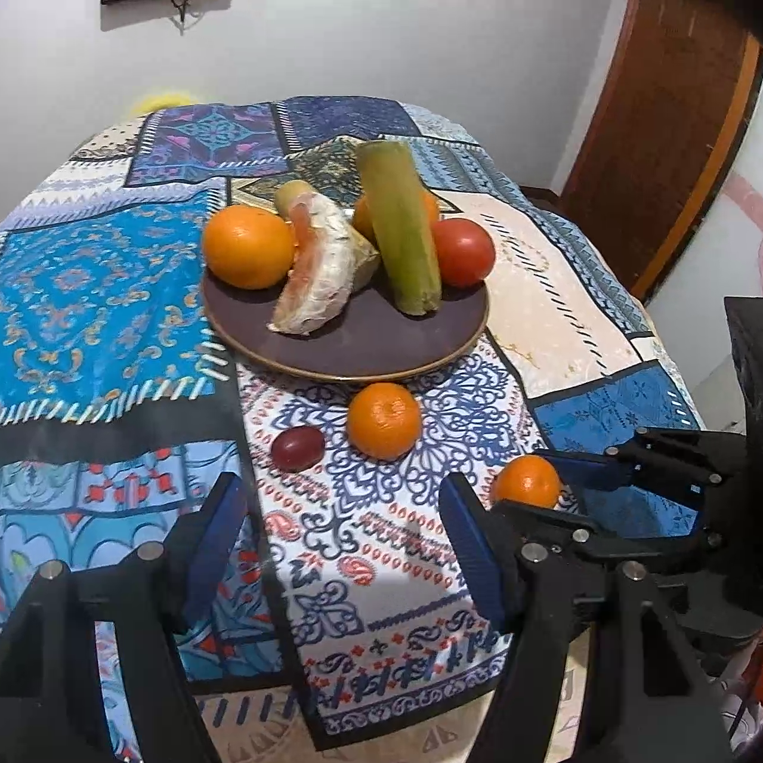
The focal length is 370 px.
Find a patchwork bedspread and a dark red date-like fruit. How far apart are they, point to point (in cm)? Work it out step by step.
Patchwork bedspread: pixel (68, 405), depth ≈ 17.3 cm
Dark red date-like fruit: pixel (297, 448), depth ≈ 17.0 cm
Offset in the image plane ≈ 14.3 cm
Depth offset = 17.3 - 17.0 = 0.3 cm
Distance = √(offset in the image plane² + depth offset²) = √(14.3² + 0.3²) = 14.3 cm
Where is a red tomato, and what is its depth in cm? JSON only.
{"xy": [463, 246], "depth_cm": 22.0}
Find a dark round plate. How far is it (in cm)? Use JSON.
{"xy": [373, 343], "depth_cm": 21.9}
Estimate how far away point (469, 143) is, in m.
0.48
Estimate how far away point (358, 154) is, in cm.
19.2
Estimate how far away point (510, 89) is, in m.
1.16
